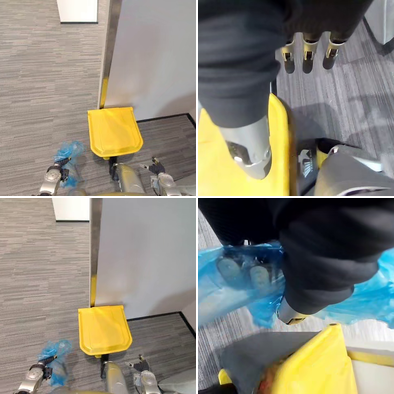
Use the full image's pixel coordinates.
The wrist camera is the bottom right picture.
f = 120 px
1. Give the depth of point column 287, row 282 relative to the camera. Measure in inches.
3.0 in
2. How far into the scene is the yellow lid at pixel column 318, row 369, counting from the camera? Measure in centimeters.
27.5 cm
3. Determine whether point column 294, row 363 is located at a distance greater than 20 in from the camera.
no
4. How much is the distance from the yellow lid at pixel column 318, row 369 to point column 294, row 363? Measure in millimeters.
66 mm
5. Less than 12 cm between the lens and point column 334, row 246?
yes
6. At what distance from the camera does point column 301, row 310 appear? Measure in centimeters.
9.2 cm
